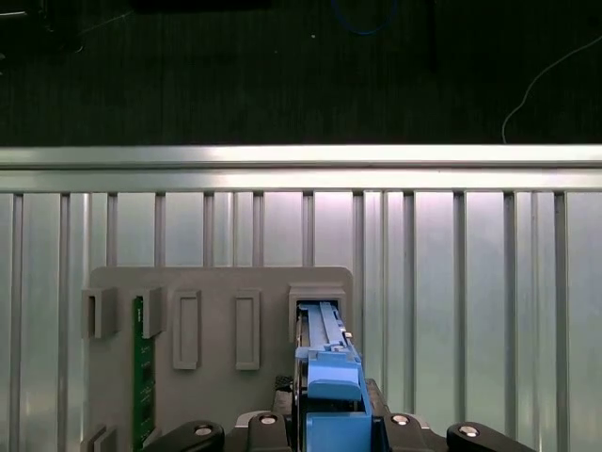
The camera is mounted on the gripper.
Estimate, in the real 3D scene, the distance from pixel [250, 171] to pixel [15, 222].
Looks like 7.7 inches.
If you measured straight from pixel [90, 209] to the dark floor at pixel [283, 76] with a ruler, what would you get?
Around 36.9 inches, point to point.
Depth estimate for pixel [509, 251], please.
The camera is 11.6 inches from pixel [509, 251].
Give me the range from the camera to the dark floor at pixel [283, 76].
The camera is 43.9 inches from the dark floor at pixel [283, 76].
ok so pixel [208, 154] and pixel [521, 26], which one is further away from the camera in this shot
My answer is pixel [521, 26].
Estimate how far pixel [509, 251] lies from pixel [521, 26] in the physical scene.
Estimated: 45.3 inches.
